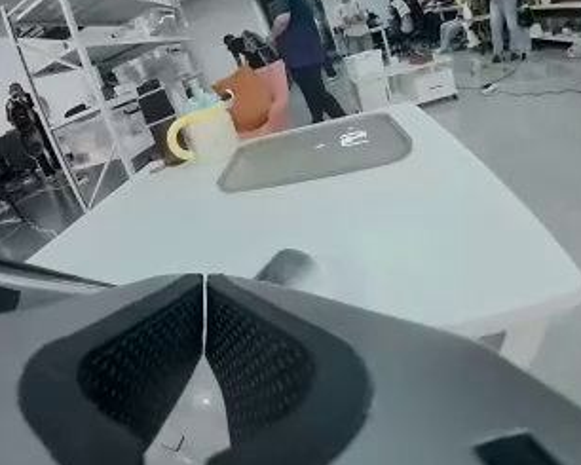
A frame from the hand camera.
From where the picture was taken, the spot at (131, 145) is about 1693 millimeters away.
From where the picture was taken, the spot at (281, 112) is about 2017 millimeters away.
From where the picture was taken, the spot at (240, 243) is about 396 millimeters away.
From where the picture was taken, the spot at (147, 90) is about 633 millimeters away.
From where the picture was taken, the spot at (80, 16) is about 1461 millimeters away.
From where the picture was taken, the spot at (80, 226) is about 558 millimeters away.
